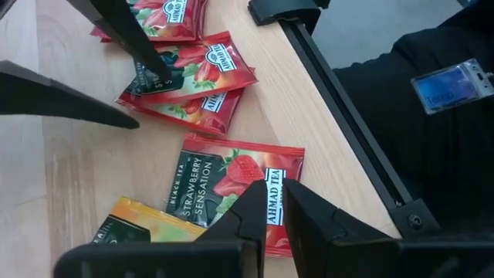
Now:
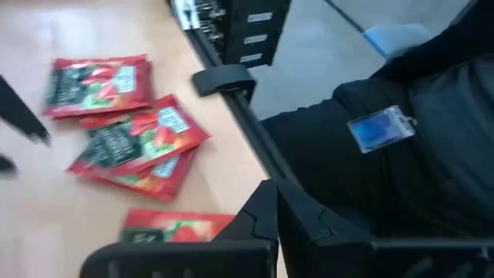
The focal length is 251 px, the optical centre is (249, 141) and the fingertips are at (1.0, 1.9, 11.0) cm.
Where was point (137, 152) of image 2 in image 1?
[177, 84]
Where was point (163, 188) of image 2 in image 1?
[213, 122]
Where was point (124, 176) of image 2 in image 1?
[172, 109]
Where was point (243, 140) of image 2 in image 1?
[304, 76]
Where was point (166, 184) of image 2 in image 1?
[216, 119]
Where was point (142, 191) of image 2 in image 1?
[192, 124]
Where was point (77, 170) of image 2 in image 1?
[126, 97]
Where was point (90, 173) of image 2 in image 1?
[138, 102]
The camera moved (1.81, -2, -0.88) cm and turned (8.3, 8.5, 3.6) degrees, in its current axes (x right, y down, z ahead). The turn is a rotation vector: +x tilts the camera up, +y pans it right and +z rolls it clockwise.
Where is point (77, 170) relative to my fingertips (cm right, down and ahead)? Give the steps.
Match in image 1: (126, 97)
Lens distortion: small
Without the rotation = (126, 97) rotated by (-8.3, -8.5, -3.6) degrees = (76, 141)
Disparity in y = 141 - 170 = -29 px
Pixels from centre = 141 - 141 = 0 px
Depth = (focal length * move down - pixels from centre * move ahead) / disparity = (251 * (-2) - 0 * (-0.88)) / (-29) = (-502 - 0) / (-29) = -502 / (-29) = 17.3 cm
Right of the camera = (x - centre x) * depth / focal length = (77 - 249) * 17.3 / 251 = -11.9 cm
Down from the camera = (y - centre y) * depth / focal length = (170 - 141) * 17.3 / 251 = 2.0 cm
Offset = (right, down, depth) - fingertips = (-11.9, 2.0, 17.3) - (1.0, 1.9, 11.0) = (-12.9, 0.1, 6.3) cm
Between the fingers? no
